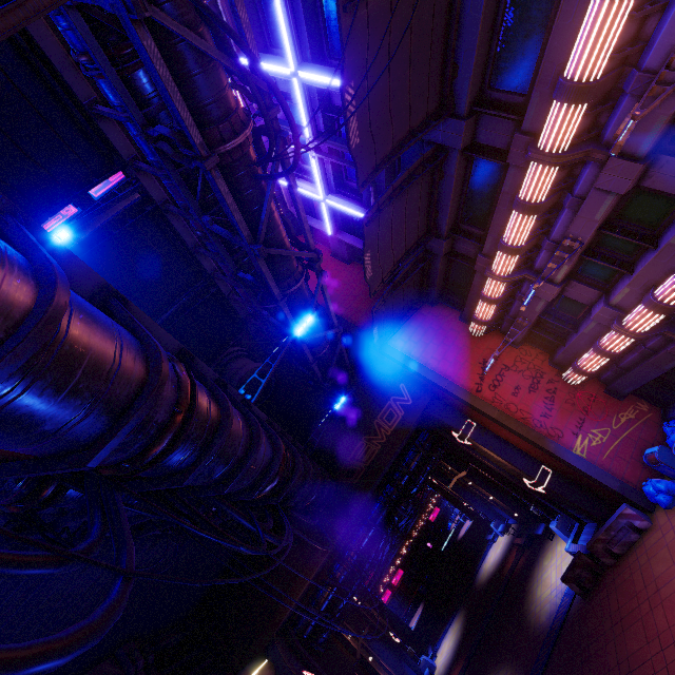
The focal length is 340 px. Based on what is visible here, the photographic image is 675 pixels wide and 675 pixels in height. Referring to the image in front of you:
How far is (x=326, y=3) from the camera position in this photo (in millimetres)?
10961

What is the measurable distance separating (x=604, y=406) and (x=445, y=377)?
688 centimetres

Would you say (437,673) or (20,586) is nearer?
(20,586)

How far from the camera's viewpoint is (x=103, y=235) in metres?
10.6

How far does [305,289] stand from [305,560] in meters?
12.5

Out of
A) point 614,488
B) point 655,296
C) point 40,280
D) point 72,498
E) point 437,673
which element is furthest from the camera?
point 437,673

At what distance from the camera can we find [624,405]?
14977 millimetres

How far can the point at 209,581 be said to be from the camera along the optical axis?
4.00m

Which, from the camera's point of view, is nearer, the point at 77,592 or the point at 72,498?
the point at 72,498

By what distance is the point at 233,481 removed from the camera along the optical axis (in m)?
6.77

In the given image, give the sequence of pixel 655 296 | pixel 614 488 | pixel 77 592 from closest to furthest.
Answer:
pixel 77 592 → pixel 655 296 → pixel 614 488

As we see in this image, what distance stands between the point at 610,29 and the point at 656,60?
1.46 m

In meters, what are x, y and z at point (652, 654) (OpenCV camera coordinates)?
(8.93, 8.99, 9.58)

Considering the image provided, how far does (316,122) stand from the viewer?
556 inches

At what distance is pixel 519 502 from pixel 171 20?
2831 centimetres

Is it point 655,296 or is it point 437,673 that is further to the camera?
point 437,673

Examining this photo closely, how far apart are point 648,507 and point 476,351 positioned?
8698mm

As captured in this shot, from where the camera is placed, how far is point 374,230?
11086mm

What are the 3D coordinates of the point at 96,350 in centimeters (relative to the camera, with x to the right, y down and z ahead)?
(-252, 14, 353)

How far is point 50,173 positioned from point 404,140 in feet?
31.8

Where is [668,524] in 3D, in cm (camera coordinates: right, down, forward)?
(1161, 657, 1185)

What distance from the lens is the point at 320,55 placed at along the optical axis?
39.7 ft

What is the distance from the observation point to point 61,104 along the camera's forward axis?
27.5 ft
